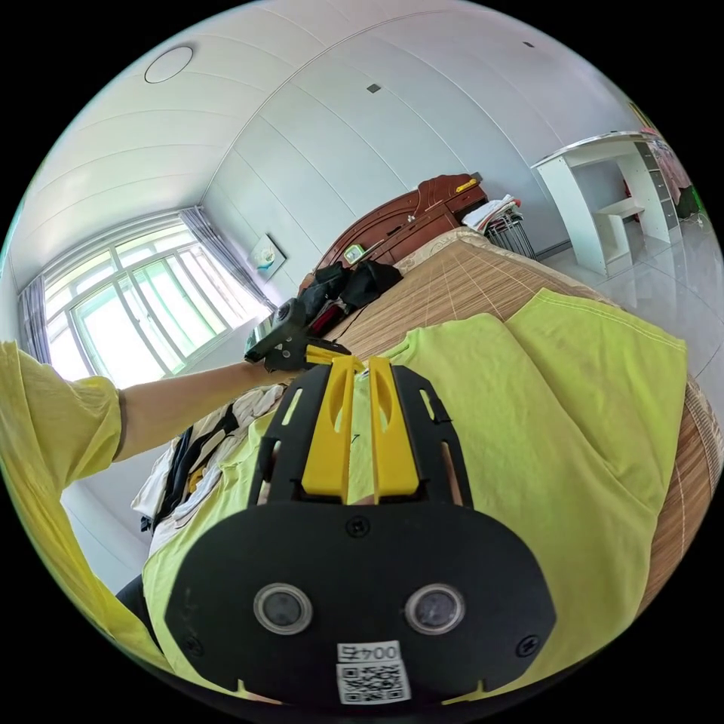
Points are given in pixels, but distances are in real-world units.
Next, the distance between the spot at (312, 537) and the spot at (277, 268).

300cm

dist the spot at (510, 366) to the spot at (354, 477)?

21cm

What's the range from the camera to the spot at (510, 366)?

18cm

